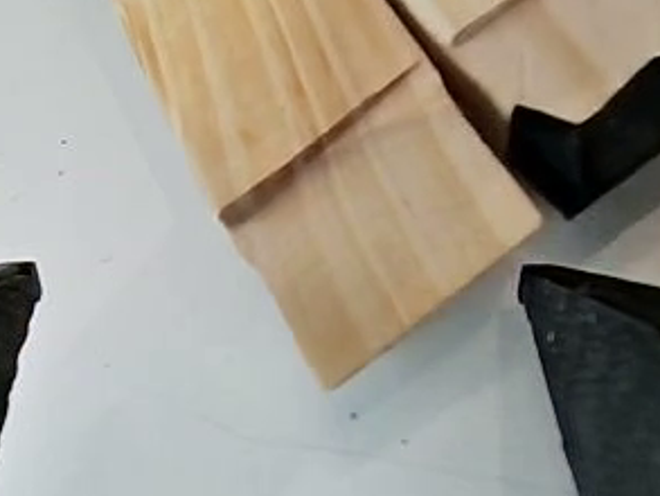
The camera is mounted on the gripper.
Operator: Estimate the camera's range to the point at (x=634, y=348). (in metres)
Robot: 0.073 metres
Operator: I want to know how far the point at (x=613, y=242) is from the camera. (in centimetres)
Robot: 9.9 centimetres
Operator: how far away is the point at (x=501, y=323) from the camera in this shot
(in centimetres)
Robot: 9.7 centimetres
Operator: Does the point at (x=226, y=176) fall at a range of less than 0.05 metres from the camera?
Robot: no
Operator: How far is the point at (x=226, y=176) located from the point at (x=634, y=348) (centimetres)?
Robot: 5.6 centimetres
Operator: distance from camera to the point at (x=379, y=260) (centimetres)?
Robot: 9.3 centimetres
